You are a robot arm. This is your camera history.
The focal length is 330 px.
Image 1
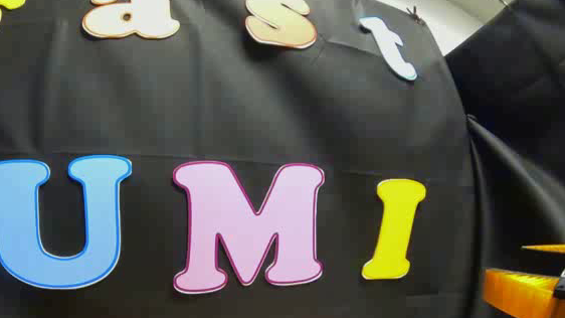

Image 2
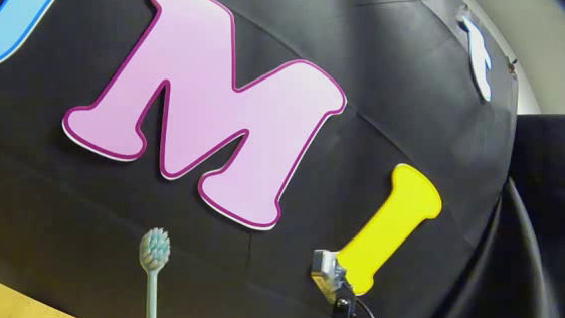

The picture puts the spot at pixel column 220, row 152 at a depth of 0.454 meters.
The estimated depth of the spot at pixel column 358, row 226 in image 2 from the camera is 0.592 meters.
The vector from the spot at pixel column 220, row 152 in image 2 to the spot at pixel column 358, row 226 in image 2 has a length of 0.310 meters.
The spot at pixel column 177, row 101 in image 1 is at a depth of 0.674 meters.
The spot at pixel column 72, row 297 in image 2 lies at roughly 0.406 meters from the camera.
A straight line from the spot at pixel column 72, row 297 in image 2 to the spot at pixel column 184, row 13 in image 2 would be 0.553 meters long.
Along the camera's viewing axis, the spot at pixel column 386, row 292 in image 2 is 0.663 meters out.
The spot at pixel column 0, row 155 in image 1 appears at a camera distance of 0.478 meters.
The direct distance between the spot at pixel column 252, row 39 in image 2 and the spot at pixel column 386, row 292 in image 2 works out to 0.631 meters.
